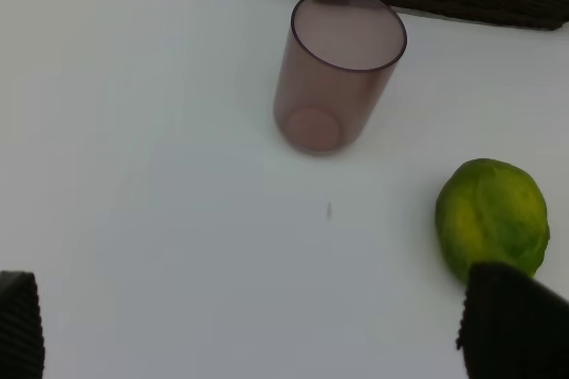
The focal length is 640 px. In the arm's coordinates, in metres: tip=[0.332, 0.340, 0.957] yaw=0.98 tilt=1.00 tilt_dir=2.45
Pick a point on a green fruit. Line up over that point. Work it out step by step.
Green fruit: at (490, 209)
Spot straight below the gripper: below the picture
Error right in the picture ~ 0.169 m
Error up in the picture ~ 0.120 m
Picture right, in the arm's axes = (cos(yaw), sin(yaw)) = (cos(0.98), sin(0.98)) = (0.557, 0.830)
Picture up, in the arm's axes = (-sin(yaw), cos(yaw)) = (-0.830, 0.557)
Move = error right * picture right + error up * picture up = 0.169 * (0.557, 0.830) + 0.120 * (-0.830, 0.557) = (-0.005, 0.207) m
New position = tip + move = (0.332, 0.340) + (-0.005, 0.207) = (0.327, 0.547) m
Length of the move = sqrt((-0.005)**2 + 0.207**2) = 0.207 m
Already lined up (within 0.02 m)? 0.207 >= 0.02, so no
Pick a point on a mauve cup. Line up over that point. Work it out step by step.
Mauve cup: at (347, 40)
Spot straight below the gripper: below the picture
Error right in the picture ~ 0.095 m
Error up in the picture ~ 0.229 m
Picture right, in the arm's axes = (cos(yaw), sin(yaw)) = (cos(0.98), sin(0.98)) = (0.557, 0.830)
Picture up, in the arm's axes = (-sin(yaw), cos(yaw)) = (-0.830, 0.557)
Move = error right * picture right + error up * picture up = 0.095 * (0.557, 0.830) + 0.229 * (-0.830, 0.557) = (-0.137, 0.206) m
New position = tip + move = (0.332, 0.340) + (-0.137, 0.206) = (0.195, 0.546) m
Length of the move = sqrt((-0.137)**2 + 0.206**2) = 0.247 m
Already lined up (within 0.02 m)? 0.247 >= 0.02, so no
